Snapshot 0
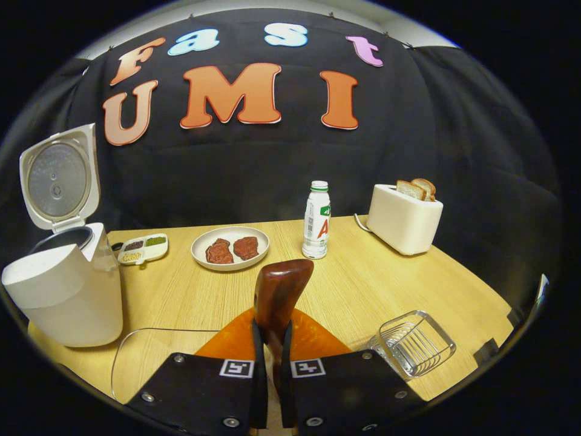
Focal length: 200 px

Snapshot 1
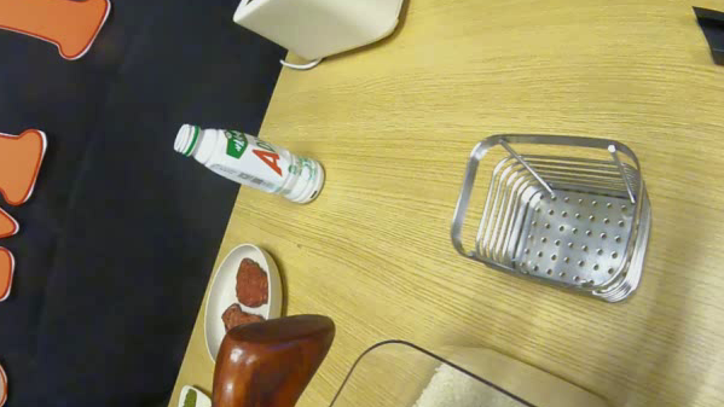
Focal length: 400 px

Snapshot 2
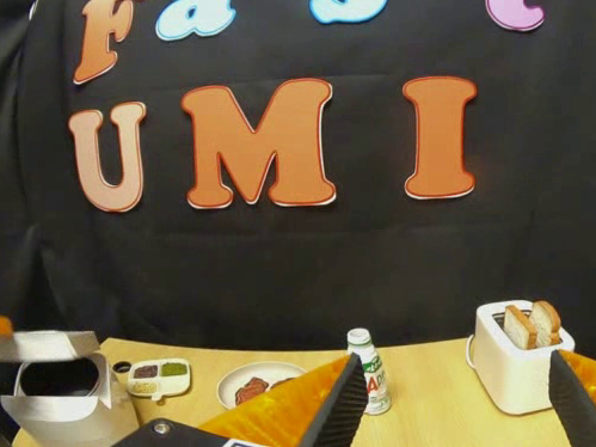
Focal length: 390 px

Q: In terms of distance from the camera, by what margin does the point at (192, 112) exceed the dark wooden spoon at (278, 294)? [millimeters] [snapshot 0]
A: 451
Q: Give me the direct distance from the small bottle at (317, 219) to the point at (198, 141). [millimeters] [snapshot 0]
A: 530
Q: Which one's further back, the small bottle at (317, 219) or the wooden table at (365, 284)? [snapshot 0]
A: small bottle
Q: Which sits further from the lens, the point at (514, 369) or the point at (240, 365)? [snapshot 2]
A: point at (240, 365)
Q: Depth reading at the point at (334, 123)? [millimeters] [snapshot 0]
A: 650
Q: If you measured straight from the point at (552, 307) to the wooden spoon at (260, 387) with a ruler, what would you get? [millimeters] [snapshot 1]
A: 244
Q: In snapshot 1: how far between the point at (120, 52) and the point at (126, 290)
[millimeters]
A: 549
